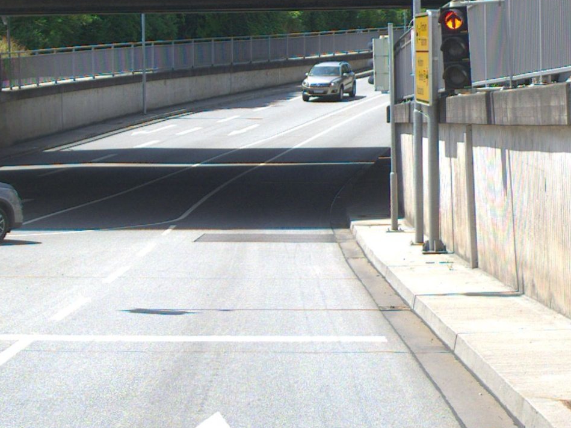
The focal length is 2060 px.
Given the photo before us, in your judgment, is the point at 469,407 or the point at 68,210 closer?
the point at 469,407

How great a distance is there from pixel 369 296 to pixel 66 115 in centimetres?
5354

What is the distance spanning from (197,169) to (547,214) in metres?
41.2

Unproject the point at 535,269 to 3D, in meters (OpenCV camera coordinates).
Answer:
(2.55, 0.56, 20.99)

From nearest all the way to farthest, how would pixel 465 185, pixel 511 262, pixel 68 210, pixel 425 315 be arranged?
pixel 425 315, pixel 511 262, pixel 465 185, pixel 68 210

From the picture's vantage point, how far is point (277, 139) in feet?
242

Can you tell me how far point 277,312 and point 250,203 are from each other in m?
26.3

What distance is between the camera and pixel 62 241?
34.3 m

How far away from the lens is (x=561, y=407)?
11.5m

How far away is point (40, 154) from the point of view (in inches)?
2666

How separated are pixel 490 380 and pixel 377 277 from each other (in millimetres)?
11907

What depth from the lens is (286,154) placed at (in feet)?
218

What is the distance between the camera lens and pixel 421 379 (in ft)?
47.4

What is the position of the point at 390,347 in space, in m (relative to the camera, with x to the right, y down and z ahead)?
(0.86, 1.09, 16.86)

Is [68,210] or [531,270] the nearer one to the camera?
[531,270]

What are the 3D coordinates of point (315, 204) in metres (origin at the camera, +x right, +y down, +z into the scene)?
(0.69, -0.23, 46.80)

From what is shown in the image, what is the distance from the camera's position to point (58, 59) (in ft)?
246

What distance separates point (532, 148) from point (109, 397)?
337 inches

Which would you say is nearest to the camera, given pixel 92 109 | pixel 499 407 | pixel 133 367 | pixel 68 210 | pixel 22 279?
pixel 499 407

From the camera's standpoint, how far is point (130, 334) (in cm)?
1780

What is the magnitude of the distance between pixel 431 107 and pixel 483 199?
7167mm

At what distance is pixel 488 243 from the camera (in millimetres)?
25274

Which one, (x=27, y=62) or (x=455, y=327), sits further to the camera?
(x=27, y=62)
